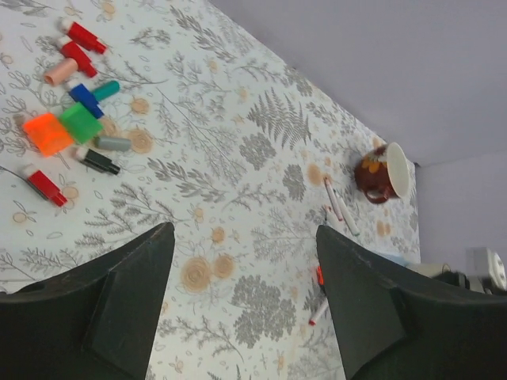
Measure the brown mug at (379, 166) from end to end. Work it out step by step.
Actual size ~ 9.9 cm
Edges: (374, 149), (389, 198)
Size in pixels = sqrt((389 - 374)**2 + (198 - 149)**2) = 51 px
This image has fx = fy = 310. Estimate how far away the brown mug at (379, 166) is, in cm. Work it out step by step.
Distance = focal length * actual size / size in pixels = 310 * 9.9 / 51 = 60.2 cm
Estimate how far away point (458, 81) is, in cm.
56.1
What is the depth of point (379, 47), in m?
0.499
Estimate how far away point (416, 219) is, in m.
0.860
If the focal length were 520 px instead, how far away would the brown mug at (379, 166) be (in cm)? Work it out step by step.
Distance = focal length * actual size / size in pixels = 520 * 9.9 / 51 = 100.9 cm
